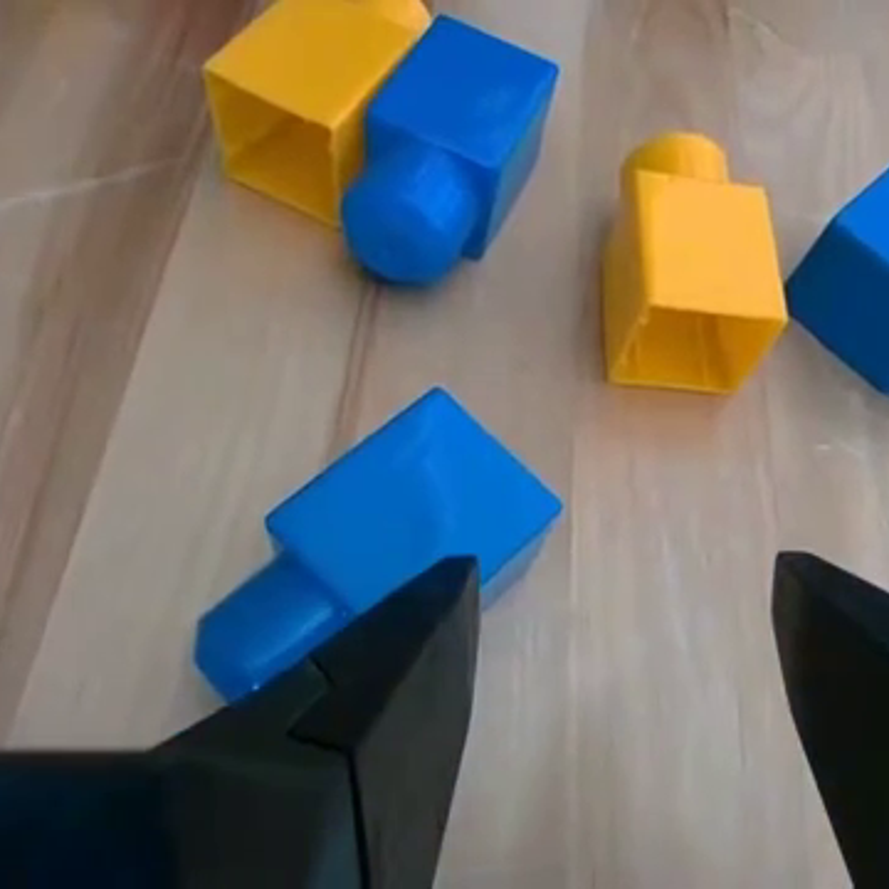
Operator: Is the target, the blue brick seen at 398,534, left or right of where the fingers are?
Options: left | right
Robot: left
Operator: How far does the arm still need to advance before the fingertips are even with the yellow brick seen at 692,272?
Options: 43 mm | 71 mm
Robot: 71 mm
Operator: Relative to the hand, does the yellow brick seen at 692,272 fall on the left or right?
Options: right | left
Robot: right
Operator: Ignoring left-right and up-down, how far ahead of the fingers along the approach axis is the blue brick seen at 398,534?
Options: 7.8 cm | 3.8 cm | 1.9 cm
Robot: 1.9 cm
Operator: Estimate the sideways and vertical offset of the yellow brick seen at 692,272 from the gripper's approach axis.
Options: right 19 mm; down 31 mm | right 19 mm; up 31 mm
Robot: right 19 mm; up 31 mm
